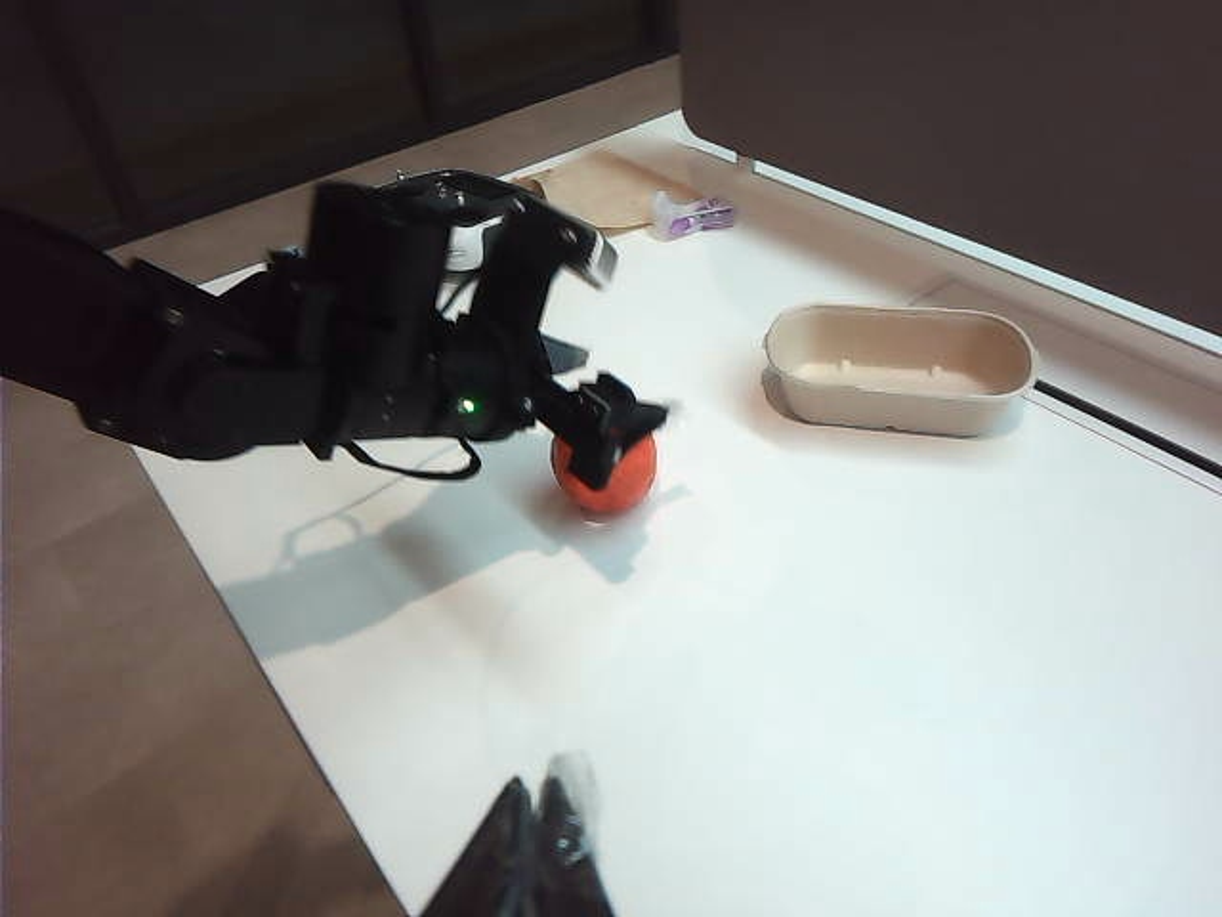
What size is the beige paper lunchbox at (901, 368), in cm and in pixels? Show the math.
Actual size ≈ 18.6 cm
Edge pixels: (769, 360), (1036, 377)
Apparent size = sqrt((1036 - 769)^2 + (377 - 360)^2) = 268 px
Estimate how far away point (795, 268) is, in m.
0.842
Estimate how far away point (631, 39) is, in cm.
337.6
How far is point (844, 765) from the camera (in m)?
0.450
